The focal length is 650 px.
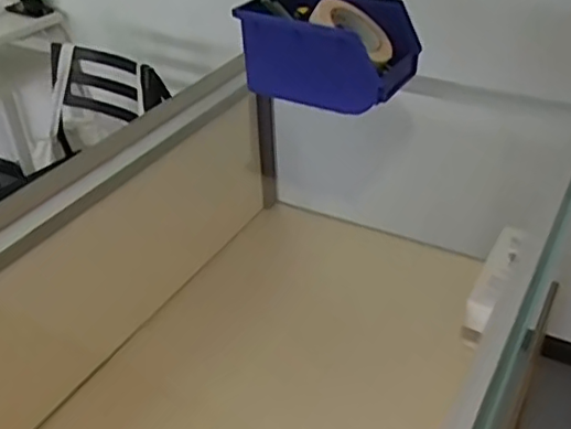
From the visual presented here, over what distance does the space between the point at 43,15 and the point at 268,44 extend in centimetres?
147.6

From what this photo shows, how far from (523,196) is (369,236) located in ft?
0.937

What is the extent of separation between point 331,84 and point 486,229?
363 millimetres

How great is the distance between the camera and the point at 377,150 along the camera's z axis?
100.8 cm

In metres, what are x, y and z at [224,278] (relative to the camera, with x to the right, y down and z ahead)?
(-0.117, 0.122, 1.236)

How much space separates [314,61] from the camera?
80.5 cm

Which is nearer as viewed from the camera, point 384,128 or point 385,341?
point 384,128

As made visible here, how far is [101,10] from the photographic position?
6.802 feet

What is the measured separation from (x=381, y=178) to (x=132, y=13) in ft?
4.357

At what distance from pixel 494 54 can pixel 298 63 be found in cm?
25.0

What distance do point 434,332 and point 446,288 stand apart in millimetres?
104

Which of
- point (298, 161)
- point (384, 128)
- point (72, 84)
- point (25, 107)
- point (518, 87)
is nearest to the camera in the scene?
point (518, 87)

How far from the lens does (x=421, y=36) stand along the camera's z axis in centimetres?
85.5

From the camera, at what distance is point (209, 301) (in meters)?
1.249

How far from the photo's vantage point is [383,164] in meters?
1.019

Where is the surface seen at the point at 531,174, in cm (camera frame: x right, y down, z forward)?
(34.3, -5.5, 89.8)

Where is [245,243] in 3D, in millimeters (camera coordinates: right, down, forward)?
(-75, 54, 1205)

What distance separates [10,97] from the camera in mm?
2331

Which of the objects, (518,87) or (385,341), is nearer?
(518,87)

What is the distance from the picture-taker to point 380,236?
1109 millimetres

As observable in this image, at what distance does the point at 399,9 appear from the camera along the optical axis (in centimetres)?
85.0

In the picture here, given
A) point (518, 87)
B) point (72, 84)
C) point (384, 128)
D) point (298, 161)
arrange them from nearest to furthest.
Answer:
point (518, 87)
point (384, 128)
point (298, 161)
point (72, 84)

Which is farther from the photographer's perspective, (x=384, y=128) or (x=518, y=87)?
(x=384, y=128)
